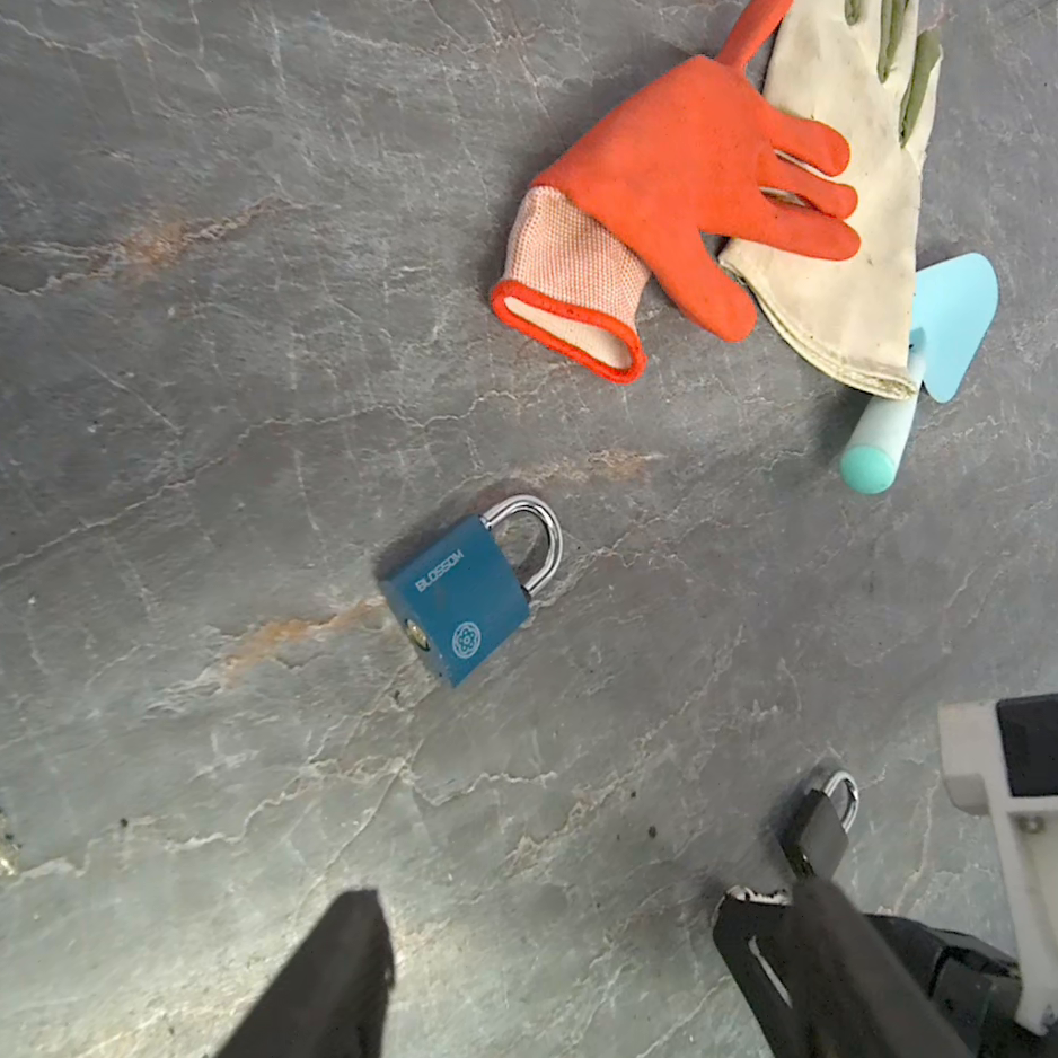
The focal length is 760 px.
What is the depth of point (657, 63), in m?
0.320
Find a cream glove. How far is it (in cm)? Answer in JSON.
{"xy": [857, 58], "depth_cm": 39.7}
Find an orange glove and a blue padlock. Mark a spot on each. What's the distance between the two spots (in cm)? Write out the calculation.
Orange glove: at (669, 170), depth ≈ 27.7 cm
Blue padlock: at (459, 599), depth ≈ 22.7 cm
Offset across the image ≈ 15.6 cm
Depth offset = 27.7 − 22.7 = 5.0 cm
Distance = √(offset across the image² + depth offset²) = √(15.6² + 5.0²) = 16.4 cm
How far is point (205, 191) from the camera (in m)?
0.204
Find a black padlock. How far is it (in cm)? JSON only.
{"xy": [820, 829], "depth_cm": 33.7}
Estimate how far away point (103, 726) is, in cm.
18.1
